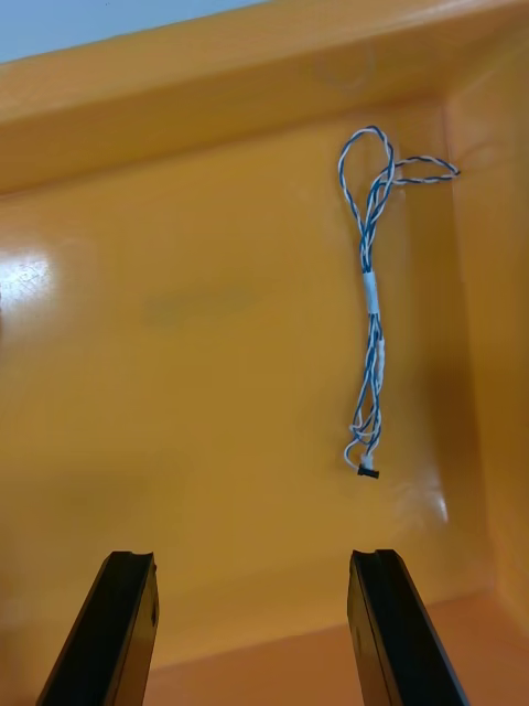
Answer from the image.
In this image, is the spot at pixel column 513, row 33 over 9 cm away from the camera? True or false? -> true
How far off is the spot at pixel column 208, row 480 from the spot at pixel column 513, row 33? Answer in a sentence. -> In the real scene, the spot at pixel column 513, row 33 and the spot at pixel column 208, row 480 are separated by 22.3 cm, point to point.
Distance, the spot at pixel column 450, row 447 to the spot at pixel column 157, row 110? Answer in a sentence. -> distance from the spot at pixel column 450, row 447 to the spot at pixel column 157, row 110 is roughly 20.9 cm
